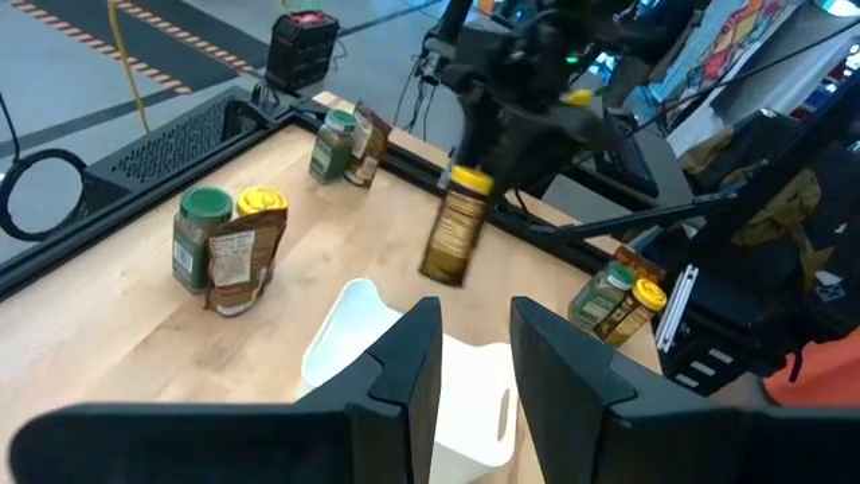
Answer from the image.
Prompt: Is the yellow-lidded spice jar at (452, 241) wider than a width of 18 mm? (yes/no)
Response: Yes

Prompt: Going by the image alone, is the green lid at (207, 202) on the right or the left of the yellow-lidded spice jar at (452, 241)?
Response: Left

